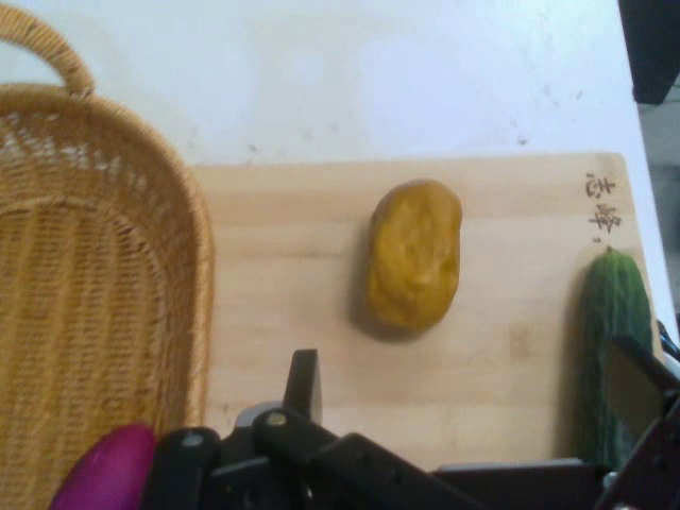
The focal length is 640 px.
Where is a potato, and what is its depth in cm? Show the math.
Pixel: (414, 256)
Endpoints: (409, 332), (416, 181)
Span in the image = √((416 - 409)² + (332 - 181)²) = 151 px
Physical span ≈ 9.6 cm
Depth = focal length · physical span / span in the image = 640 · 9.6 / 151 = 40.7 cm
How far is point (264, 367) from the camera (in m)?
0.41
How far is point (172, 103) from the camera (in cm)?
48.3
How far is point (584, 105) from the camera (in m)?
0.48
